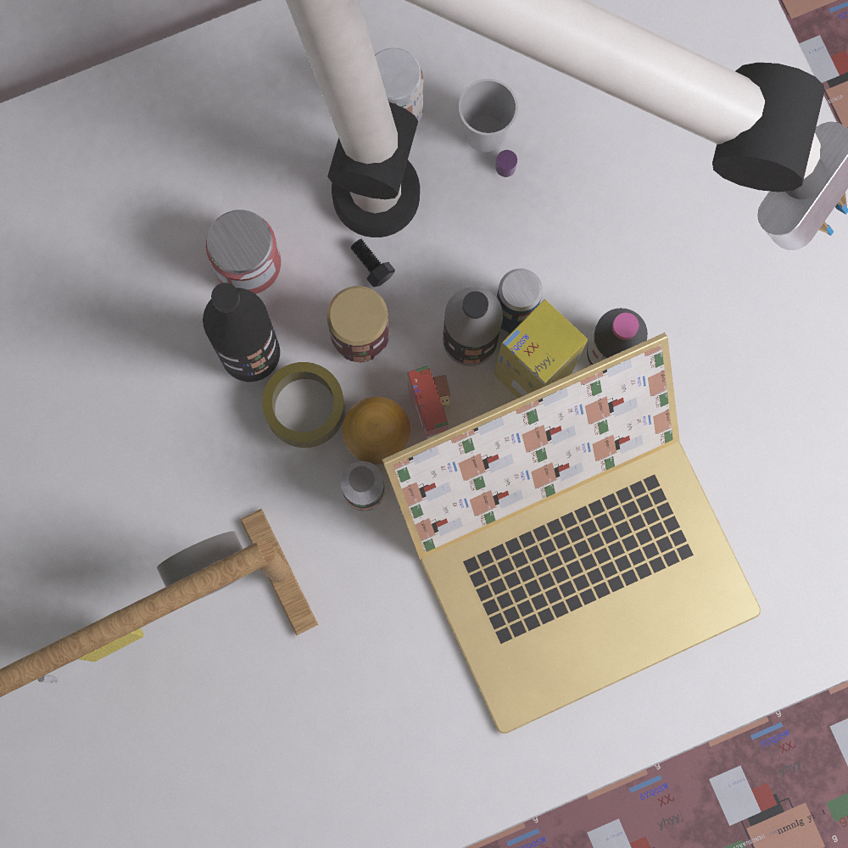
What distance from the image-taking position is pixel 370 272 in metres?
2.21

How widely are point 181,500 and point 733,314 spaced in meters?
0.73

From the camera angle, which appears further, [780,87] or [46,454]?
[46,454]

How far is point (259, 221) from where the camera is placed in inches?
83.54

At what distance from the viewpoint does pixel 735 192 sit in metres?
2.24

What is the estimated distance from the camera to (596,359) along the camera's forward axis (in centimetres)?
215.8

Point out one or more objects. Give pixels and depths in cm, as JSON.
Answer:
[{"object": "cup", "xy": [487, 113], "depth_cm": 224.9}]

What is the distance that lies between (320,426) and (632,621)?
0.45m

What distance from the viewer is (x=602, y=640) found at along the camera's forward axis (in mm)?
2137

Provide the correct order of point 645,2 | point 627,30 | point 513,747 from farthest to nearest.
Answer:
point 645,2 → point 513,747 → point 627,30

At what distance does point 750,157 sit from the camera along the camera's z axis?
158.4cm

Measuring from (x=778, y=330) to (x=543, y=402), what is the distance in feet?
1.28

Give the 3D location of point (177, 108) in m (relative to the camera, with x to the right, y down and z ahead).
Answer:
(-0.319, -0.408, 2.258)

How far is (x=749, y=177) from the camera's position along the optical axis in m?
1.64

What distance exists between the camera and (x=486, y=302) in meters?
2.02

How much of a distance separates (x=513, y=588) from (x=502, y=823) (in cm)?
28.5

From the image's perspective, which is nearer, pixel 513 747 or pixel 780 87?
pixel 780 87

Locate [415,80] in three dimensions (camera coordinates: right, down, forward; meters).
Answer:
(-0.010, -0.417, 2.121)
